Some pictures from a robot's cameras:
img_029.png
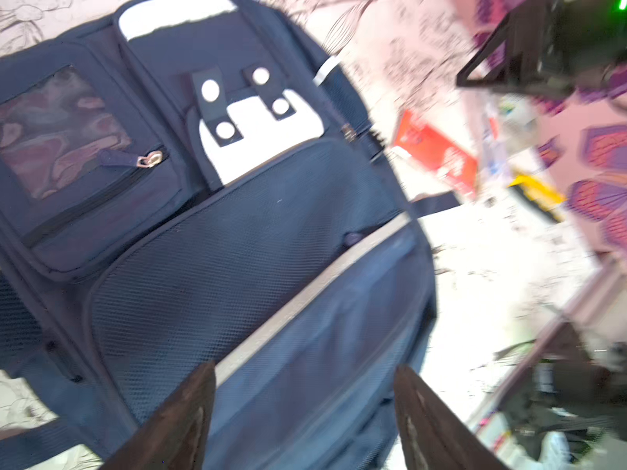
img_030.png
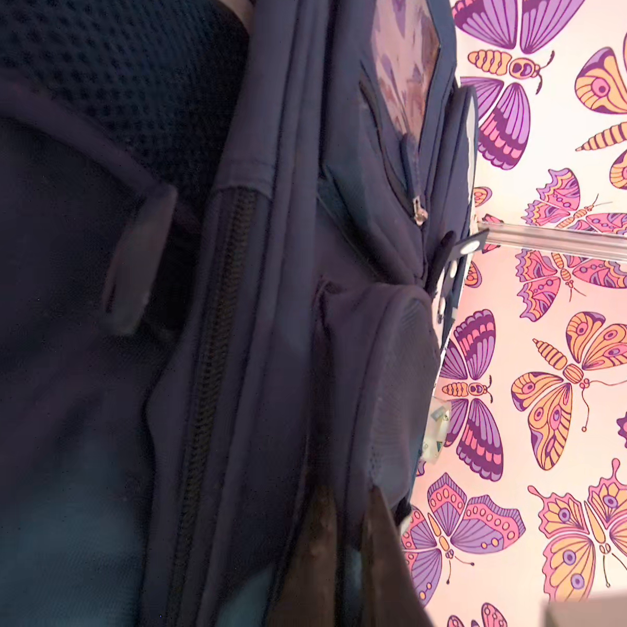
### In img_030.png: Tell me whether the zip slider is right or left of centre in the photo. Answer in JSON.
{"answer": "right"}

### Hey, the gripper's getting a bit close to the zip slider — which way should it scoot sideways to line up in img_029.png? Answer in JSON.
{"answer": "left"}

